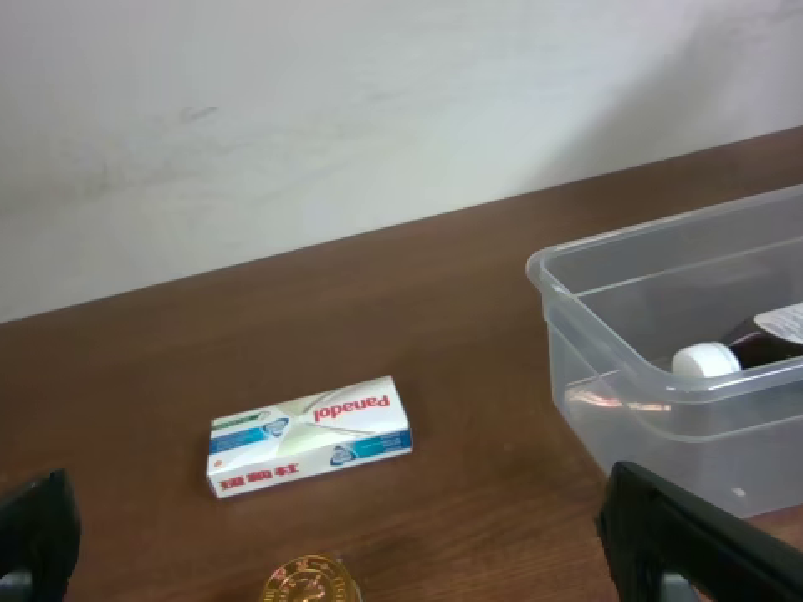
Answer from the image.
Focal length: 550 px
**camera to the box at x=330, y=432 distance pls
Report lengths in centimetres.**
32.6 cm.

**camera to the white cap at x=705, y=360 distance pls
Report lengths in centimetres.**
28.5 cm.

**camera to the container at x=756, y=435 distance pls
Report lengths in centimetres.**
21.9 cm.

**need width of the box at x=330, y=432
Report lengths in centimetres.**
4.8 cm.

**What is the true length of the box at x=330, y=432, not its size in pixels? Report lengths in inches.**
4.8 in.

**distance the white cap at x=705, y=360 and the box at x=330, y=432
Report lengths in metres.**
0.209 m.

